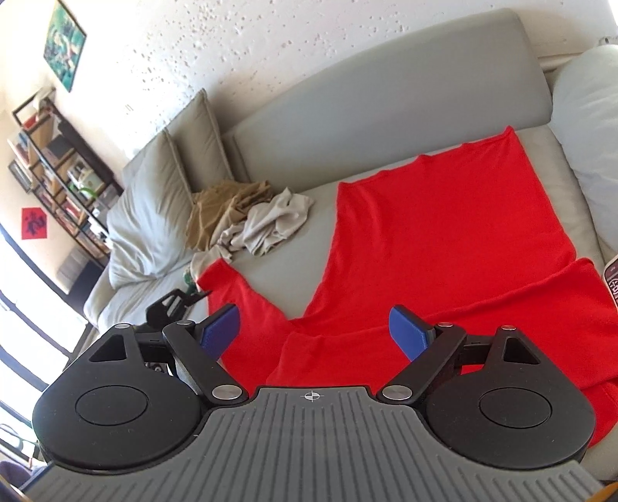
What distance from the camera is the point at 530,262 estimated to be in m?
0.27

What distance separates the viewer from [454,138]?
0.53 meters

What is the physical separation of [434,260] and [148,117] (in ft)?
4.23

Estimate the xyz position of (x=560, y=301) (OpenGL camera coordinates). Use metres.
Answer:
(0.239, -0.055, -0.201)

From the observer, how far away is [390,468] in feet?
0.12

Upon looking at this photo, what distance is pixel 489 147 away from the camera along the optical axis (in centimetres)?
44.0

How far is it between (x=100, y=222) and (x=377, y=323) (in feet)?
6.56

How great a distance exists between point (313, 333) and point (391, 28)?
70.5cm

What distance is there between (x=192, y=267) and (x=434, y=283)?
60.9 cm

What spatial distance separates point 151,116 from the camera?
3.402 ft

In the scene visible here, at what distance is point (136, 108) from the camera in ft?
3.35

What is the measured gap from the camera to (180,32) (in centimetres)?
69.3

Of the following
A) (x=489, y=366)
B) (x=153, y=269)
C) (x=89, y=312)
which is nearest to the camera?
(x=489, y=366)

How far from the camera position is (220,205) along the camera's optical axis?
32.73 inches

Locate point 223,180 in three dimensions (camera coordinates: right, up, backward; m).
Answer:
(-0.292, 0.206, -0.868)

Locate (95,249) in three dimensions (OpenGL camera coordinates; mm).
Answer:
(-2087, -41, -2148)

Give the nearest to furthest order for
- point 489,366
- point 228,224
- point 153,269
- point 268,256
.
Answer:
point 489,366, point 268,256, point 228,224, point 153,269

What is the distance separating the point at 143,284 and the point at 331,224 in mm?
932

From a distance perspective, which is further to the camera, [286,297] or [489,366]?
[286,297]

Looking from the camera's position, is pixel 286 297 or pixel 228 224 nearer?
pixel 286 297

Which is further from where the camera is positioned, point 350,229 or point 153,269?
point 153,269

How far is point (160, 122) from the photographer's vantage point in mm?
1050

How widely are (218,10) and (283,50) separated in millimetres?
259
